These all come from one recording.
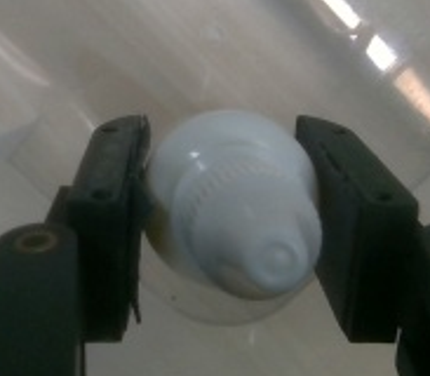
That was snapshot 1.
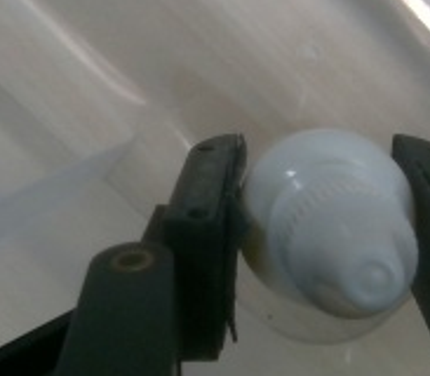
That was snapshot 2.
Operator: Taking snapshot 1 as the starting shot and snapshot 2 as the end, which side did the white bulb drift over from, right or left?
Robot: Left
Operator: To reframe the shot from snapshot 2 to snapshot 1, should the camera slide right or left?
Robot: Right
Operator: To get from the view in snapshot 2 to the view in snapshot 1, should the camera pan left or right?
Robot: Right
